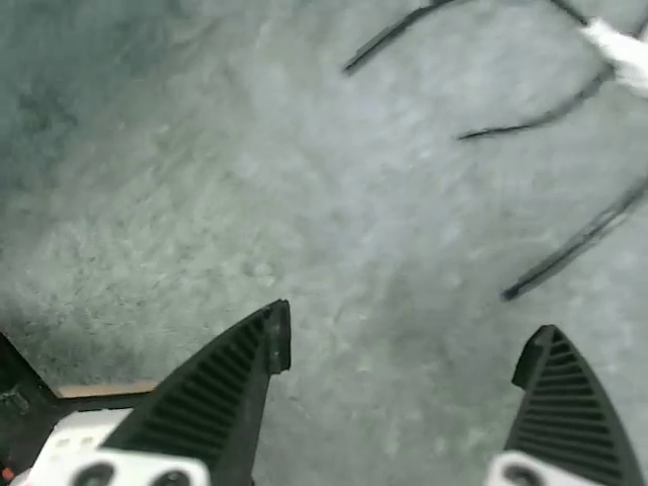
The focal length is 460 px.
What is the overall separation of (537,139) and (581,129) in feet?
0.080

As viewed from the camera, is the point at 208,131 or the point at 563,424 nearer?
the point at 563,424

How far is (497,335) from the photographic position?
25.7 cm

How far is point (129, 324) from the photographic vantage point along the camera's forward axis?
0.765ft

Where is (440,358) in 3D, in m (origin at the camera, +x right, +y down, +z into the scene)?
(0.066, 0.066, 0.255)

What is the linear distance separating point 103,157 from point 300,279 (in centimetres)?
11.1

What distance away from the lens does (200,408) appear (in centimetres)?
9.1

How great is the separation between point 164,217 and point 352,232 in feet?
0.308

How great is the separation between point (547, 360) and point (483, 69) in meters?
0.169

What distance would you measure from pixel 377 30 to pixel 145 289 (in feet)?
0.554

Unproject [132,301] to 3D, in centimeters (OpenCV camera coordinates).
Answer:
(-9.4, 3.1, 23.1)

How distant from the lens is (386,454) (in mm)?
261

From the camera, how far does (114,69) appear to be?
21.0cm

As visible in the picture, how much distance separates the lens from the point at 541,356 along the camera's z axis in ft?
0.354

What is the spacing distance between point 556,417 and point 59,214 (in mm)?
220

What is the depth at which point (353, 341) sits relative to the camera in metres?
0.247

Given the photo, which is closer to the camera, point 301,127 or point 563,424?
point 563,424

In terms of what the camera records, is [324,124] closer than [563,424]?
No

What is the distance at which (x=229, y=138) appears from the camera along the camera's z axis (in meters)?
0.221

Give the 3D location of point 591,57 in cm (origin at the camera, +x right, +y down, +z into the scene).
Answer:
(13.7, -9.2, 23.3)

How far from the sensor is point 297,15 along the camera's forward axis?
0.702 feet
